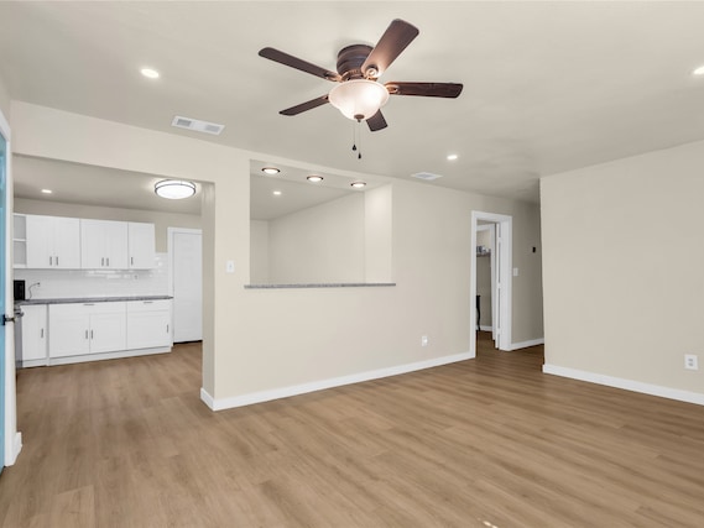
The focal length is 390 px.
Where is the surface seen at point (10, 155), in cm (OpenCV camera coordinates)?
(-222, -71, 255)

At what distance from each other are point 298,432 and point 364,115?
91.1 inches

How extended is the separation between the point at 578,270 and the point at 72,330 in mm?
6431

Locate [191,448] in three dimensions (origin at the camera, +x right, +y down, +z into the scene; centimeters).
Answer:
(-112, 128, 271)

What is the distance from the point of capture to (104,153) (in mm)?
2974

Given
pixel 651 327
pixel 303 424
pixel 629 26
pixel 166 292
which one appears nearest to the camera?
pixel 629 26

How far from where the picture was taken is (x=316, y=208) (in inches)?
250

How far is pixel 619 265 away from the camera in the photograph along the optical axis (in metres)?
4.04

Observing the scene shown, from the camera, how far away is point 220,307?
11.5 ft

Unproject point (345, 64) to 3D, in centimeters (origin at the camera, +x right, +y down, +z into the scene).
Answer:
(-3, -104, 203)

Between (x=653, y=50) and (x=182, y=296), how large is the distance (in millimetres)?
6848

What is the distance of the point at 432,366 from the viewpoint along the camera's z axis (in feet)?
16.3

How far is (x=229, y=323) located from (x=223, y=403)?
71cm

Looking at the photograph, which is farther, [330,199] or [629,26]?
[330,199]

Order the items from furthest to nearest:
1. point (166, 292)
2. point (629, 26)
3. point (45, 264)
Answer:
1. point (166, 292)
2. point (45, 264)
3. point (629, 26)

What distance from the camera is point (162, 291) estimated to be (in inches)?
261

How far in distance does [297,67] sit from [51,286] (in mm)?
5820

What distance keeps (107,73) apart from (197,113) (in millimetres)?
632

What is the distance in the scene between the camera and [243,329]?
11.9ft

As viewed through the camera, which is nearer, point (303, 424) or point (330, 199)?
point (303, 424)

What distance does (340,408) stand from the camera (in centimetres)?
347

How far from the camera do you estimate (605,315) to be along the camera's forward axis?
4.15 meters

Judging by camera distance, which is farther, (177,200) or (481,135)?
(177,200)
